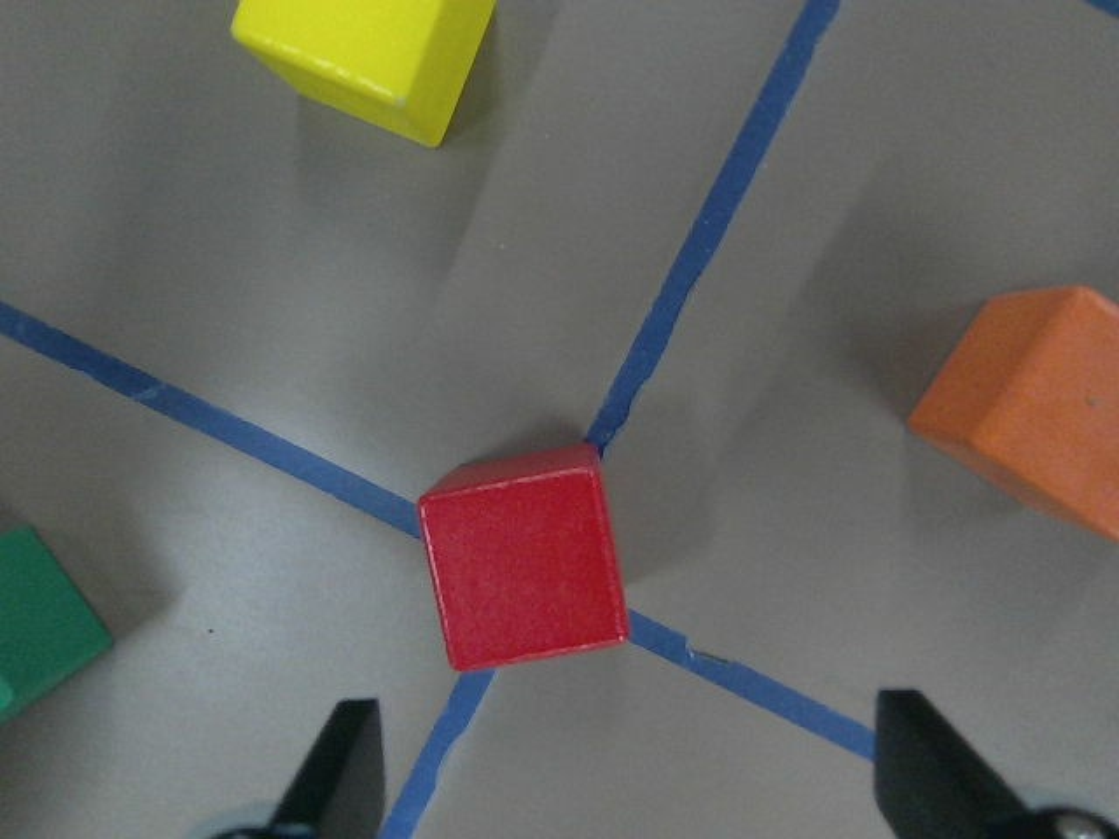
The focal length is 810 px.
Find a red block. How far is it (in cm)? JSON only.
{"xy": [518, 540], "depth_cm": 21.2}
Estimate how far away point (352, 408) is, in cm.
26.2
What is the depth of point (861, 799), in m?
0.266
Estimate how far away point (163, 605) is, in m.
0.270
